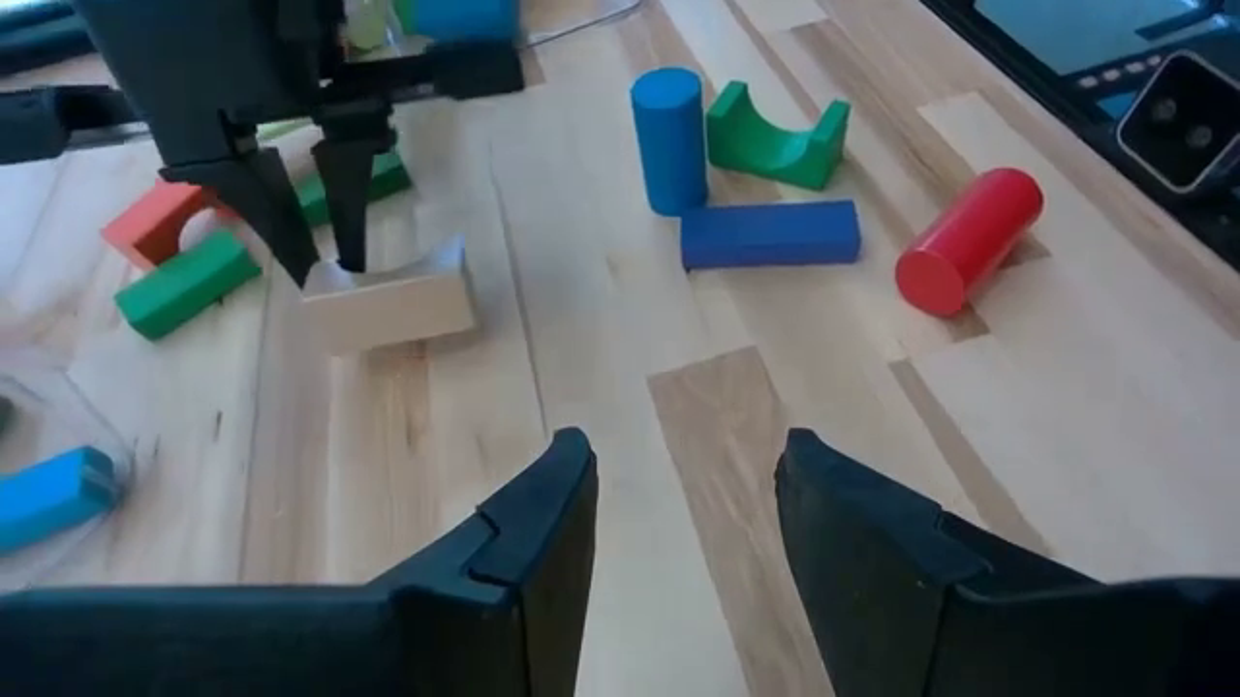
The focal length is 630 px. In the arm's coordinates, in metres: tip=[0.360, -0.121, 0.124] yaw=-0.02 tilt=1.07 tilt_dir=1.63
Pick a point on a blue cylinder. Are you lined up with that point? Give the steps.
Blue cylinder: at (665, 93)
Going straight down, the gripper lands at: (712, 650)
Gap right in the picture ≈ 0.001 m
Gap up in the picture ≈ 0.191 m
Picture right, in the arm's axes = (cos(yaw), sin(yaw)) = (cos(-0.02), sin(-0.02)) = (1.000, -0.020)
Picture up, in the arm's axes = (-sin(yaw), cos(yaw)) = (0.020, 1.000)
Move = gap right × picture right + gap up × picture up = 0.001 × (1.000, -0.020) + 0.191 × (0.020, 1.000) = (0.005, 0.191) m
Target = tip + move = (0.360, -0.121) + (0.005, 0.191) = (0.365, 0.070) m
Length of the move = √(0.005² + 0.191²) = 0.191 m
Lined up (within 0.02 m)? 0.191 ≥ 0.02, so no
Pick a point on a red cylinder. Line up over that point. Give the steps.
Red cylinder: at (954, 254)
Going straight down, the gripper lands at: (712, 650)
Gap right in the picture ≈ 0.102 m
Gap up in the picture ≈ 0.122 m
Picture right, in the arm's axes = (cos(yaw), sin(yaw)) = (cos(-0.02), sin(-0.02)) = (1.000, -0.020)
Picture up, in the arm's axes = (-sin(yaw), cos(yaw)) = (0.020, 1.000)
Move = gap right × picture right + gap up × picture up = 0.102 × (1.000, -0.020) + 0.122 × (0.020, 1.000) = (0.104, 0.120) m
Target = tip + move = (0.360, -0.121) + (0.104, 0.120) = (0.464, -0.001) m
Length of the move = √(0.104² + 0.120²) = 0.159 m
Lined up before moving (within 0.02 m)? 0.159 ≥ 0.02, so no
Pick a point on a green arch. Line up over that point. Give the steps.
Green arch: at (795, 157)
Going straight down, the gripper lands at: (712, 650)
Gap right in the picture ≈ 0.058 m
Gap up in the picture ≈ 0.202 m
Picture right, in the arm's axes = (cos(yaw), sin(yaw)) = (cos(-0.02), sin(-0.02)) = (1.000, -0.020)
Picture up, in the arm's axes = (-sin(yaw), cos(yaw)) = (0.020, 1.000)
Move = gap right × picture right + gap up × picture up = 0.058 × (1.000, -0.020) + 0.202 × (0.020, 1.000) = (0.062, 0.201) m
Target = tip + move = (0.360, -0.121) + (0.062, 0.201) = (0.422, 0.080) m
Length of the move = √(0.062² + 0.201²) = 0.210 m
Lined up before moving (within 0.02 m)? 0.210 ≥ 0.02, so no
